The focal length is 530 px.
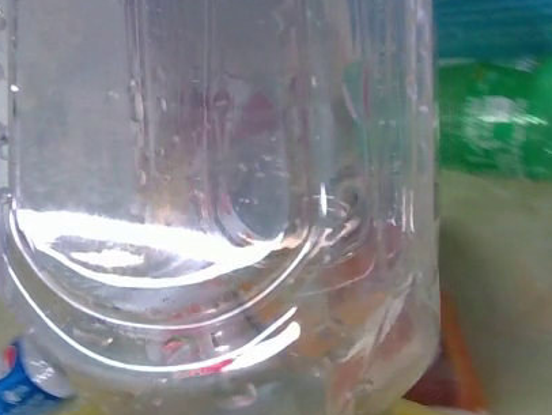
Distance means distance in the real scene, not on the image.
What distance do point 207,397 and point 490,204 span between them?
27.2 cm

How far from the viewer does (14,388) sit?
0.352 metres

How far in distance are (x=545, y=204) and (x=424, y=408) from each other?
0.759ft

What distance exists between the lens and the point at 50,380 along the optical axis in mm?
362

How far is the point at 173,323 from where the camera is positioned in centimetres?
6.0

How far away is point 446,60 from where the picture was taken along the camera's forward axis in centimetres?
34.5

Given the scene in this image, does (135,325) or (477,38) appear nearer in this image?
(135,325)

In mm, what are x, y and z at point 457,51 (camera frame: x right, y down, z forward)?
(110, -95, 332)

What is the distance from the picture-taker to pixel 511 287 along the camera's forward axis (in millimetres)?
269

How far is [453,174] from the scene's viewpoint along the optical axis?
1.048 ft

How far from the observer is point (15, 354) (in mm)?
360

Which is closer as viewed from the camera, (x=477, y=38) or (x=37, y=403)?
(x=477, y=38)

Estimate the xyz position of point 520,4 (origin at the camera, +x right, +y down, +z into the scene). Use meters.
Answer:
(0.124, -0.103, 0.279)

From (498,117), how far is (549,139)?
2.4 centimetres

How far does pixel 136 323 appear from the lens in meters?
0.061

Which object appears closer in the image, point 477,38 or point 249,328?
point 249,328

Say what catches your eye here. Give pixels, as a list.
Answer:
- clear plastic bottle (219,93)
